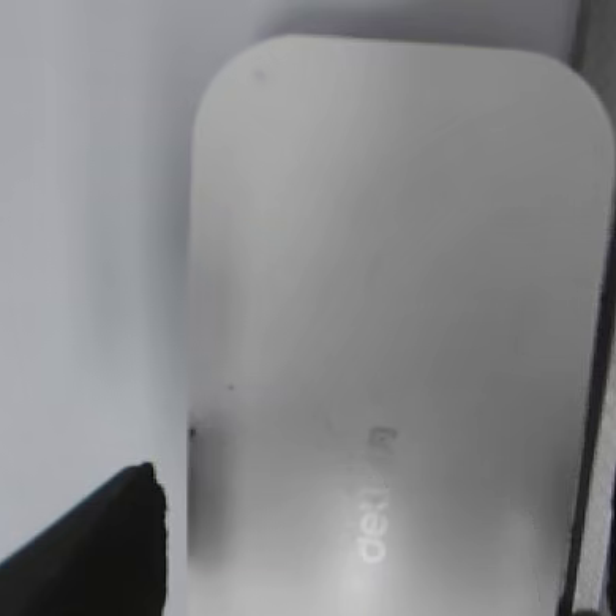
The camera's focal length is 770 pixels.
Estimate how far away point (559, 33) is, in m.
0.131
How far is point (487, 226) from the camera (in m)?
0.118
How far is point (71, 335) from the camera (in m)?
0.158
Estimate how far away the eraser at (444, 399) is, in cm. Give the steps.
Actual size ≈ 6.3 cm
Edges: (191, 395), (584, 402)
Apparent size = √((584 - 191)² + (402 - 395)²) = 393 px
Depth = focal length × actual size / apparent size = 770 × 6.3 / 393 = 12.3 cm
